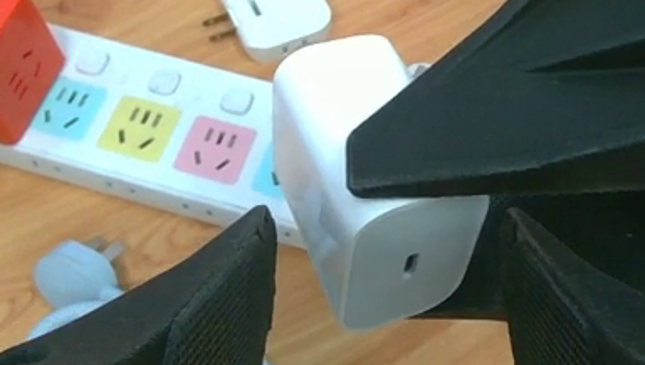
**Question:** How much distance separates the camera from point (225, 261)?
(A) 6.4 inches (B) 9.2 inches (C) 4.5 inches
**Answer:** C

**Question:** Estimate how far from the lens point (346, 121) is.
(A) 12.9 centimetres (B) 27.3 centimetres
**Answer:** A

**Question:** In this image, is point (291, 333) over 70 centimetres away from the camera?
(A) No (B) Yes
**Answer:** A

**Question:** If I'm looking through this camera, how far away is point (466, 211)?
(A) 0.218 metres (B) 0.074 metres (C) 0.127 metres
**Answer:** C

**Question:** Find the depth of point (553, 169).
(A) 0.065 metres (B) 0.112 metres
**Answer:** B

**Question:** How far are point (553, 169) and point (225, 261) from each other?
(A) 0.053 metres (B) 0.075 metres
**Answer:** A

